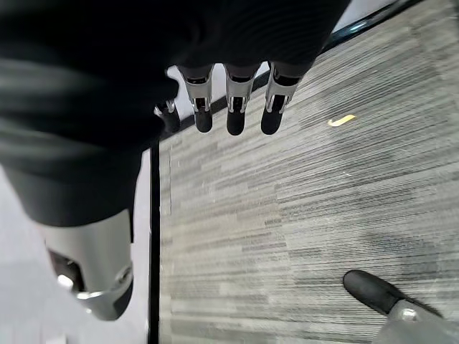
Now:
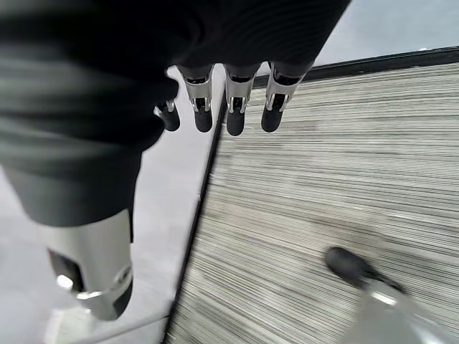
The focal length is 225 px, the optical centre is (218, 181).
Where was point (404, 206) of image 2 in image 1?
[283, 176]
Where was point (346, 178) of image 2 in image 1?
[244, 173]
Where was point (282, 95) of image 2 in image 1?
on the gripper
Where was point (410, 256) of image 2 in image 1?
[298, 208]
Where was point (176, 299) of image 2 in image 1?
[151, 330]
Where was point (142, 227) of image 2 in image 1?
hidden
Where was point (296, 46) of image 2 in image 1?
on the gripper
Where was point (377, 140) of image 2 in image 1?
[254, 141]
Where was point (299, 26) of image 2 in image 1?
on the gripper
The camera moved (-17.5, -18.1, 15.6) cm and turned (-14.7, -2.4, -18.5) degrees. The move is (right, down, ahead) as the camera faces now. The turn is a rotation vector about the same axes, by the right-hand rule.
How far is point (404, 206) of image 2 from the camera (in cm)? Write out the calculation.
Match in image 1: (283, 176)
Lens distortion: small
With the camera's turn undone = (283, 176) rotated by (14.7, 2.4, 18.5) degrees = (303, 141)
Disparity in x = 303 - 404 = -101 px
Pixels from centre = 303 - 218 = 85 px
Depth = (focal length * move right - pixels from centre * move ahead) / disparity = (225 * (-17.5) - 85 * 15.6) / (-101) = (-3937.5 - 1326) / (-101) = -5263.5 / (-101) = 52.1 cm
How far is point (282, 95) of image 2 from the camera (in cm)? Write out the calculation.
Match in image 1: it moves with the camera, so can't triangulate
Depth by eye: about 13.2 cm
